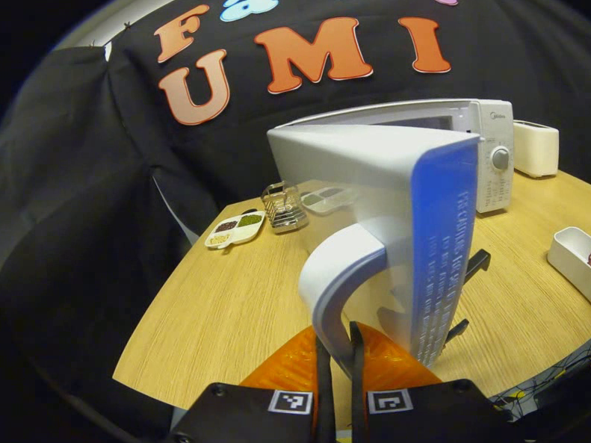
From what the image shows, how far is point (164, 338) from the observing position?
333 millimetres

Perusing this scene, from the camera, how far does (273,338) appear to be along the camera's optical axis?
0.293 m

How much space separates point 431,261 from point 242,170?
90.5cm

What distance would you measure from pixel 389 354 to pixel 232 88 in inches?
36.44

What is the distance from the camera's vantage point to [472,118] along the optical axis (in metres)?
0.277

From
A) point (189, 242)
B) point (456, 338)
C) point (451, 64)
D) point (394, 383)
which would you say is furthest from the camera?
point (189, 242)

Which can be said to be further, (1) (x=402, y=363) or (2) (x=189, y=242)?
(2) (x=189, y=242)

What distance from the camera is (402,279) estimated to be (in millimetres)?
90

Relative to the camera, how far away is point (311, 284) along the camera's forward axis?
94 mm

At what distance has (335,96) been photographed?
0.709 m

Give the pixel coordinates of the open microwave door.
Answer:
(379, 196)

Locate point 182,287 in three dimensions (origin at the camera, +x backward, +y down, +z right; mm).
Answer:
(-470, 163, -255)

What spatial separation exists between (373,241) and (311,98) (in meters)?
0.796

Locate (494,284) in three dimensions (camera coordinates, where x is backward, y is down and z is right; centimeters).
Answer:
(-22.8, 9.9, 26.5)

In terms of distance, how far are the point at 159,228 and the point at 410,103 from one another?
3.408 feet

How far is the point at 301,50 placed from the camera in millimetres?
621

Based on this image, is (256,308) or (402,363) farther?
(256,308)

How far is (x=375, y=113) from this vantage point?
1.124 ft
